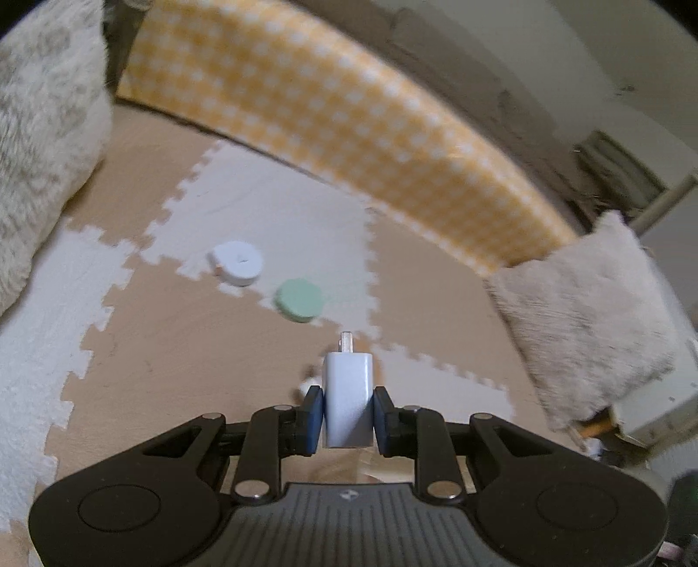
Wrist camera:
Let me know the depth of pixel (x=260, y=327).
0.316 meters
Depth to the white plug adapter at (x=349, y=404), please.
0.139 meters
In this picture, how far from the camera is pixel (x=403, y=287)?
0.487 meters
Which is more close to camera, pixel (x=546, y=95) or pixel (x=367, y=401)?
Pixel (x=367, y=401)
